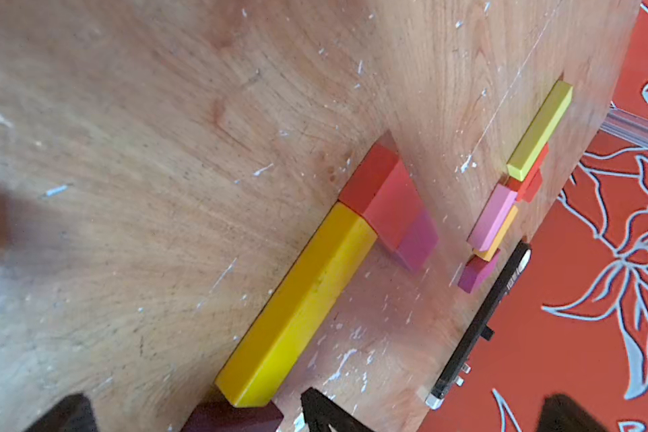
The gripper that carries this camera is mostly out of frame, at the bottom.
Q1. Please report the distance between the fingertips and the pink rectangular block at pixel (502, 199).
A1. ~36.2 centimetres

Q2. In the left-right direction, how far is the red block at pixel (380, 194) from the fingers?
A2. right 3.0 centimetres

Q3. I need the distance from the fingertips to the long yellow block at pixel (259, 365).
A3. ~10.1 centimetres

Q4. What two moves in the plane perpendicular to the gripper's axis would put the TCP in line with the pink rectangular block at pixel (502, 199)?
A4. right 17.2 centimetres and down 12.9 centimetres

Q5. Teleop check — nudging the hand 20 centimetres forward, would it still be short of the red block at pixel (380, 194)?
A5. no

